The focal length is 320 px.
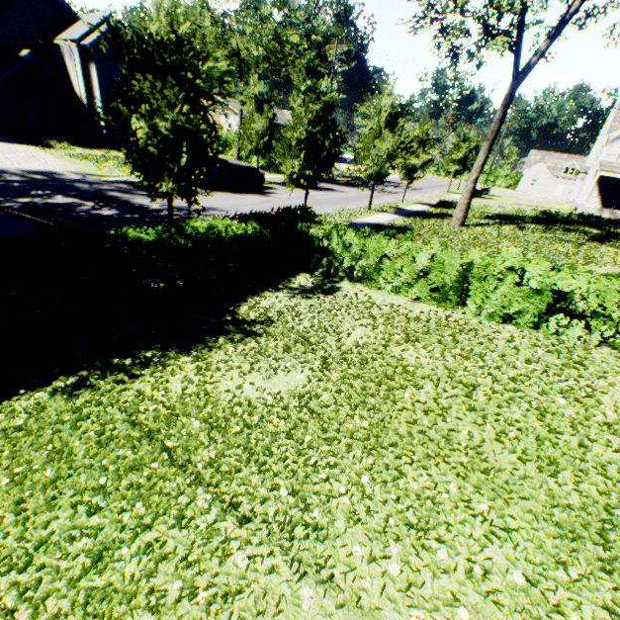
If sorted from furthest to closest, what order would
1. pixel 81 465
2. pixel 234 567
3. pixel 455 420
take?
1. pixel 455 420
2. pixel 81 465
3. pixel 234 567

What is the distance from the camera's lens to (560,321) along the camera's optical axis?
6.93 meters

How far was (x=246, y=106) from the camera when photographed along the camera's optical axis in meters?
25.1

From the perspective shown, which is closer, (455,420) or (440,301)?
(455,420)

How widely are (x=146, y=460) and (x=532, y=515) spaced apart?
429cm

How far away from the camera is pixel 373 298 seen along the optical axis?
8.65 meters

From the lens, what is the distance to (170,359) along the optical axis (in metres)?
5.73

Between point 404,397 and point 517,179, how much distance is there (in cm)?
7291

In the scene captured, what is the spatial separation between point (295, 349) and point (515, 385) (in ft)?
12.6

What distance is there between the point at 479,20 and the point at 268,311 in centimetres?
1808

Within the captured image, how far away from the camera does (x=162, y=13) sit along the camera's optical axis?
7.34 metres

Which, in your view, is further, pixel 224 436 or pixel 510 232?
pixel 510 232

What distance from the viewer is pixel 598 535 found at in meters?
2.82

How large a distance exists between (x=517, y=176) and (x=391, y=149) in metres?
56.6

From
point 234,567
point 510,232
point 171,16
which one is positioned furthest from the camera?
point 510,232

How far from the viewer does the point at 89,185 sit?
17831 mm

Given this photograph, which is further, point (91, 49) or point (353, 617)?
point (91, 49)

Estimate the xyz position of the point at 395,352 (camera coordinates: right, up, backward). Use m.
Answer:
(1.69, -0.84, -6.26)

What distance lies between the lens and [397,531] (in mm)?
3112

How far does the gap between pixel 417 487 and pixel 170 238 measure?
684 cm

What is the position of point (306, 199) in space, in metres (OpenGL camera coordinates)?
(-0.19, 5.48, -15.66)

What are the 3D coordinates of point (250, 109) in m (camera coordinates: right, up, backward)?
(-4.64, 15.72, -24.81)

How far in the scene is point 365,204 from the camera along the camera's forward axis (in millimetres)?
25270
